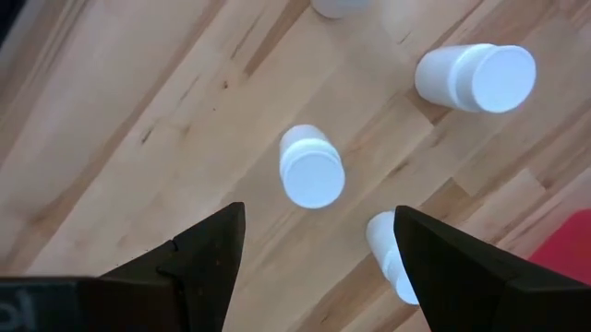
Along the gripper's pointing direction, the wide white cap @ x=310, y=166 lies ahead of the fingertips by 6.2 cm.
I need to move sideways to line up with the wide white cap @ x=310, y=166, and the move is 0.3 cm left.
